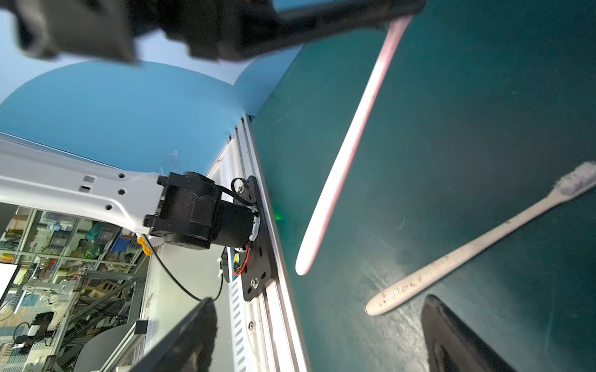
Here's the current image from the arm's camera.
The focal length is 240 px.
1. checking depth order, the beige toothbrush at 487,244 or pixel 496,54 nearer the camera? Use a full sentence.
In this photo, of the beige toothbrush at 487,244 and pixel 496,54, the one closer to the camera is the beige toothbrush at 487,244.
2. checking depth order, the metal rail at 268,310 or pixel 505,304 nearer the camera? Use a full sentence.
In this photo, of the metal rail at 268,310 and pixel 505,304, the one closer to the camera is pixel 505,304.
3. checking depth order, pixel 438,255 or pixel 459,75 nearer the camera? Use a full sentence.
In this photo, of pixel 438,255 and pixel 459,75, the one closer to the camera is pixel 438,255.
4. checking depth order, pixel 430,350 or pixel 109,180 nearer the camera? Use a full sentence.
In this photo, of pixel 430,350 and pixel 109,180, the one closer to the camera is pixel 430,350.
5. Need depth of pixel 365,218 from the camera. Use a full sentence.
Looking through the camera, pixel 365,218 is about 9.8 inches away.
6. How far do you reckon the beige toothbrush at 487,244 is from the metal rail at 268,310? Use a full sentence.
Measured in 3D, the distance from the beige toothbrush at 487,244 to the metal rail at 268,310 is 10.4 inches.
